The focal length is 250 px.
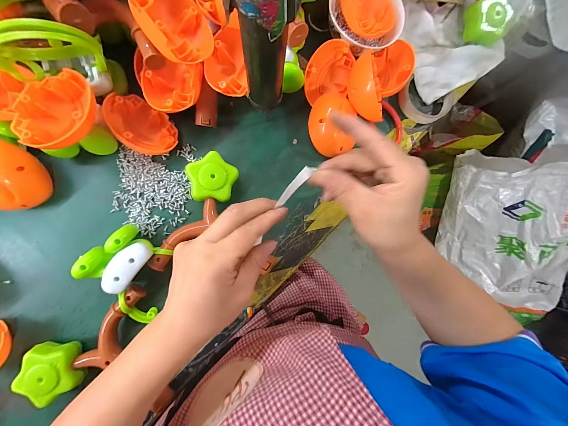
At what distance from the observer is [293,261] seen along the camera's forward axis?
0.382 metres

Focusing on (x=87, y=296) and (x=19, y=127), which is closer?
(x=19, y=127)

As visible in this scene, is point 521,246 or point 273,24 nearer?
point 273,24

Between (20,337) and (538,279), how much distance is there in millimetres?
1529

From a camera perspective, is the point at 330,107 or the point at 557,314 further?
the point at 557,314

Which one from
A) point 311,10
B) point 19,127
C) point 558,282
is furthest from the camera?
point 558,282

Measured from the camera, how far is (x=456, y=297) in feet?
0.833

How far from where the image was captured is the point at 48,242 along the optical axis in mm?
347

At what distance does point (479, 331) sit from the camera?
0.843 feet

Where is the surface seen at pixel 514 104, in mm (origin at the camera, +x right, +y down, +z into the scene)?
(769, -361, 848)

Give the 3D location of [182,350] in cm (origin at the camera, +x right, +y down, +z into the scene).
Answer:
(-8.0, 10.7, 19.8)

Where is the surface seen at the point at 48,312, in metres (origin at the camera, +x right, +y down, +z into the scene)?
(-0.313, 0.132, 0.335)

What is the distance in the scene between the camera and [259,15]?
0.184 meters

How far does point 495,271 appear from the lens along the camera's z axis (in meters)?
0.944

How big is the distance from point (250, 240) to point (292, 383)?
126mm

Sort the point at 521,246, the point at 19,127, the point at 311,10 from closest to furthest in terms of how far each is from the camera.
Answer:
the point at 19,127 < the point at 311,10 < the point at 521,246

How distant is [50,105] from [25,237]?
18.4 cm

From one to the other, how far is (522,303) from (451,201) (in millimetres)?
628

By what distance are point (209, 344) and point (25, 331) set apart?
23.5cm

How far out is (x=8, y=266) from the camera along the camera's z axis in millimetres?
337

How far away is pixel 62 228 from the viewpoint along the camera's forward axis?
35.4cm

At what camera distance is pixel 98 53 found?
0.282 m

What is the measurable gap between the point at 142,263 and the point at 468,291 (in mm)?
369
